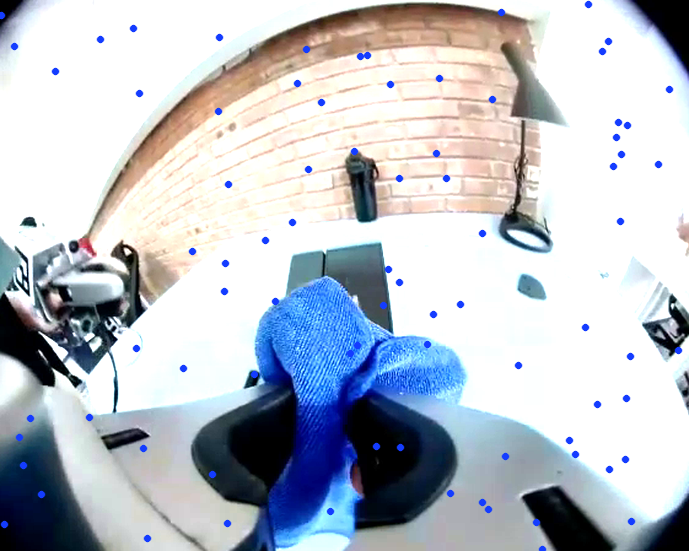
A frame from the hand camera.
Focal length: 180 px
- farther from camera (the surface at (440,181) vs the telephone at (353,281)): the surface at (440,181)
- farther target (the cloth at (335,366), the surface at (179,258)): the surface at (179,258)
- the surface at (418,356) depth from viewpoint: 10.3 cm
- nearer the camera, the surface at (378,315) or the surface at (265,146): the surface at (378,315)
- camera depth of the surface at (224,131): 54.6 cm
